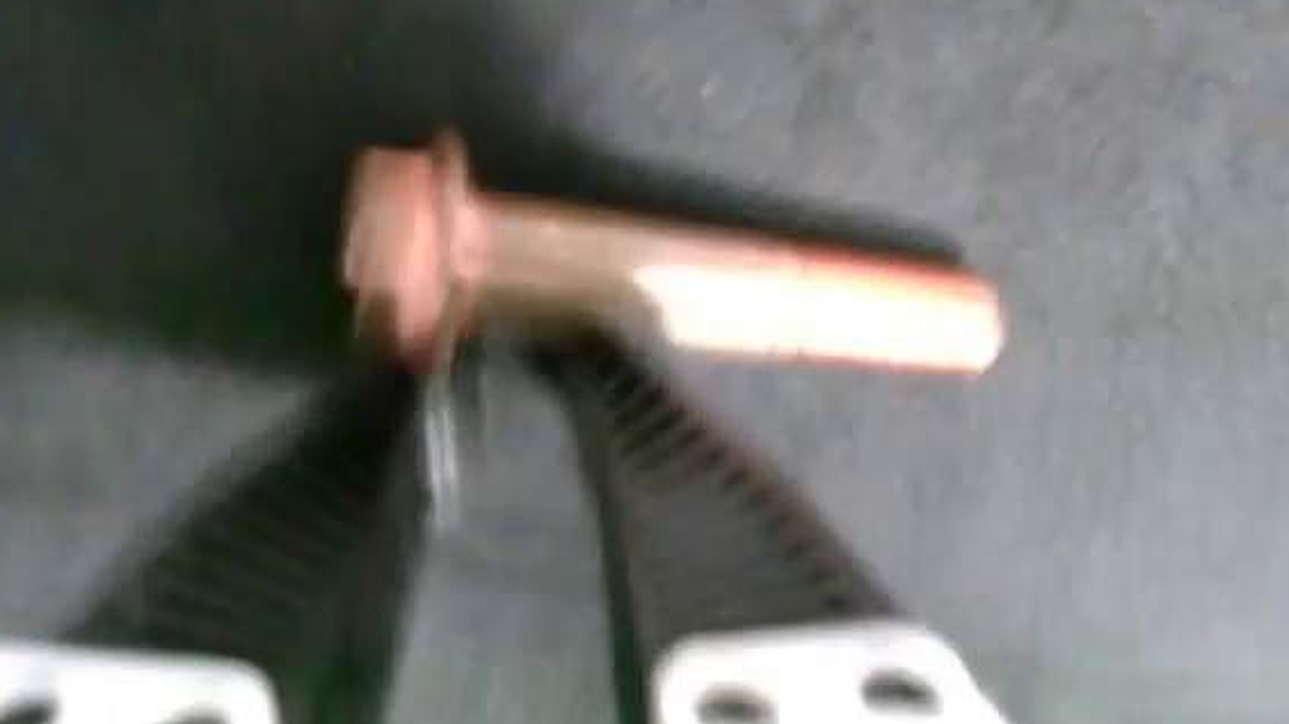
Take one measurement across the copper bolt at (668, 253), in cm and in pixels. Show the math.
True span ≈ 5.1 cm
Endpoints: (346, 248), (878, 257)
Apparent span = √((878 − 346)² + (257 − 248)²) = 532 px
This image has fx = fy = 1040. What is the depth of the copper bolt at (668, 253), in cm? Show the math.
Distance from the camera = focal length × true span / apparent span = 1040 × 5.1 / 532 = 10.0 cm
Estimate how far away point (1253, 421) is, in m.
0.11
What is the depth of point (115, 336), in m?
0.10
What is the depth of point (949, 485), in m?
0.11
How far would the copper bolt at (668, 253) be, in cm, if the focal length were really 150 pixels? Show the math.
Distance from the camera = focal length × true span / apparent span = 150 × 5.1 / 532 = 1.4 cm
